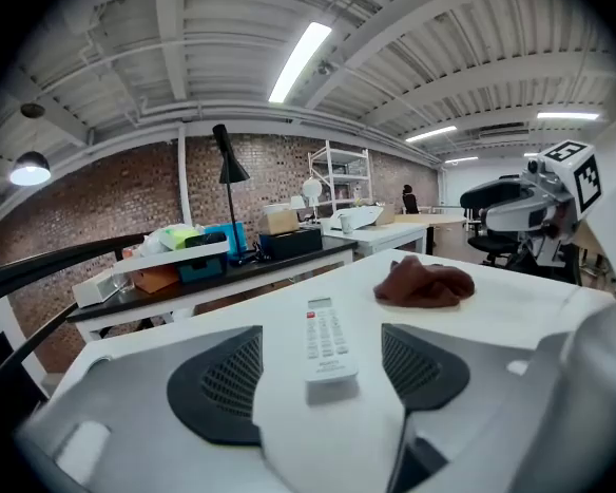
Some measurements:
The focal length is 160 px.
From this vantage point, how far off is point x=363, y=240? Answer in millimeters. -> Estimated at 662 millimeters.
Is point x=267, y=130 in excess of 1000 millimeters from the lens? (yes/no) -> Yes
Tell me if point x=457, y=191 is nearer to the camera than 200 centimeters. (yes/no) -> No
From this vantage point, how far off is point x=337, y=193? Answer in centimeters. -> About 307.8 centimeters.
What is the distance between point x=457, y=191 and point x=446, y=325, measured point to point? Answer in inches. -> Around 272.0 inches, point to point.
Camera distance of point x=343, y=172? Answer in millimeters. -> Estimated at 3263 millimeters.
